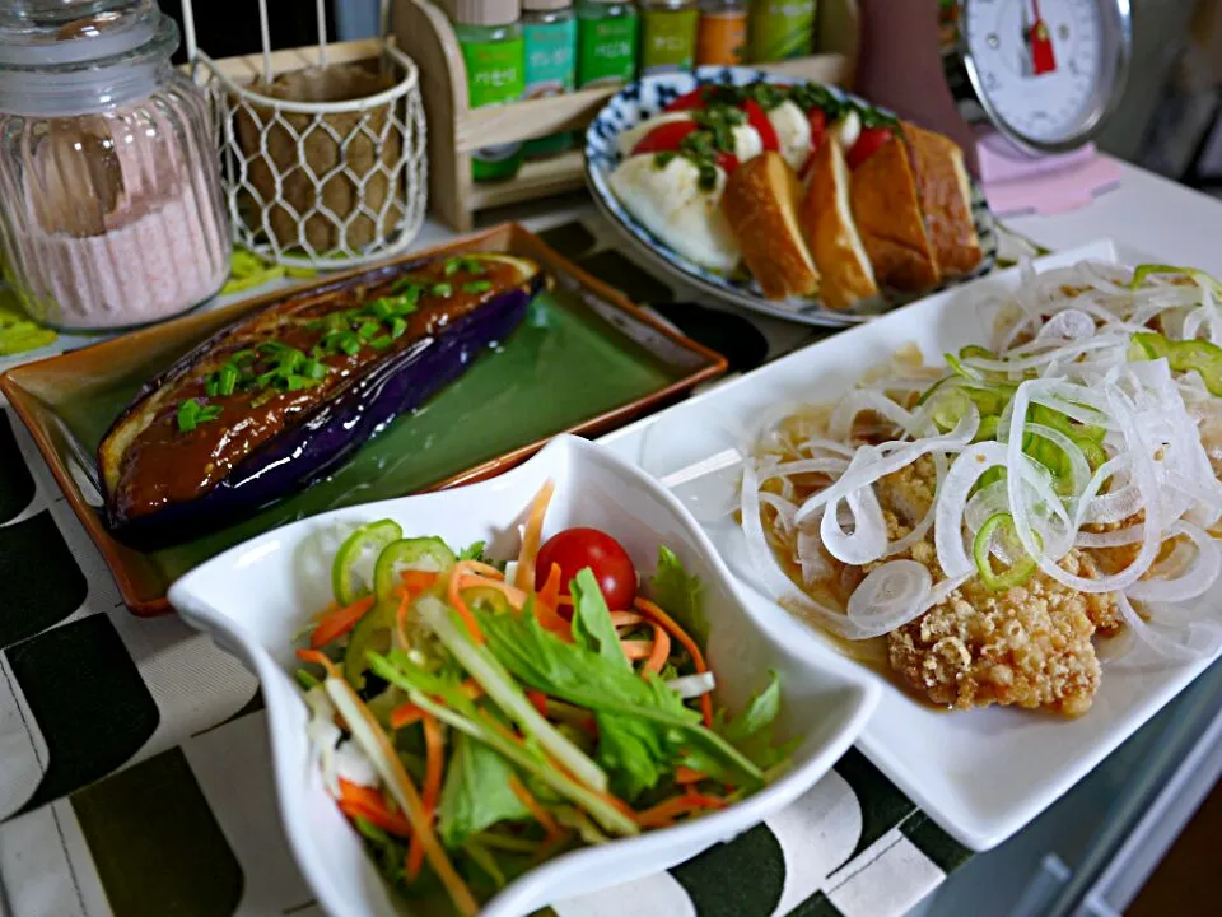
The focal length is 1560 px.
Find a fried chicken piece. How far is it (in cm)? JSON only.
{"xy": [994, 625], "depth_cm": 44.1}
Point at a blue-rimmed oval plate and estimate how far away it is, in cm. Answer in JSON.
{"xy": [693, 273], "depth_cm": 59.6}
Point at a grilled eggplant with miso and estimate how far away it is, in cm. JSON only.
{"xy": [301, 391], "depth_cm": 50.6}
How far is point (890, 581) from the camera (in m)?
0.46
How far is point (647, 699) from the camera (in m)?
0.39
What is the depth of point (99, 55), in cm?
51.1
